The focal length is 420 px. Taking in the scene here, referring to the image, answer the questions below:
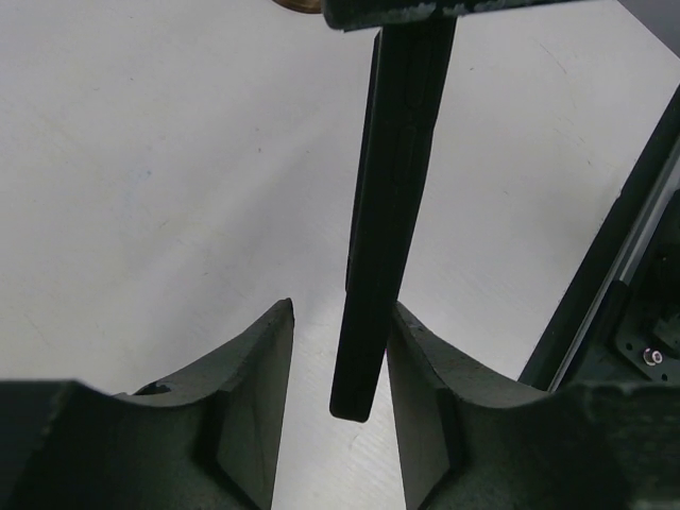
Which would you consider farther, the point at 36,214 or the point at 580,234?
the point at 580,234

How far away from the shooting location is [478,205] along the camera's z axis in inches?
13.45

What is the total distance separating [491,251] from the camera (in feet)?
1.098

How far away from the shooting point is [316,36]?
1.111 feet

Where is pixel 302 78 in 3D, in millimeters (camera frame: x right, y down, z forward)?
(-32, -144, 326)

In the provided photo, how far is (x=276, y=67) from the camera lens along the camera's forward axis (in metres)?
0.322

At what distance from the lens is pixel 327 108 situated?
325 millimetres

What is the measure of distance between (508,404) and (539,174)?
14.70 inches

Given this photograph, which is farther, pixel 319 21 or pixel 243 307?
pixel 319 21

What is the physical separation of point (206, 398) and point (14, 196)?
10.49 inches

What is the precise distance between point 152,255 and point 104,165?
69 millimetres

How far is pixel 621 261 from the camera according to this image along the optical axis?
367 millimetres

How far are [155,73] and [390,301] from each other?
0.284 m

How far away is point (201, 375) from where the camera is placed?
0.082m

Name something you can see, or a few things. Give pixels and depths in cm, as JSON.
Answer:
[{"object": "phone", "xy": [388, 202], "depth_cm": 8.4}]

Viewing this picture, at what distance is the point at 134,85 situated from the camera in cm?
28.8

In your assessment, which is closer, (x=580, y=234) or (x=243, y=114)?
(x=243, y=114)

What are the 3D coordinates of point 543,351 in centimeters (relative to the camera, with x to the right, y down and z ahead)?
(15.9, 7.1, 32.8)
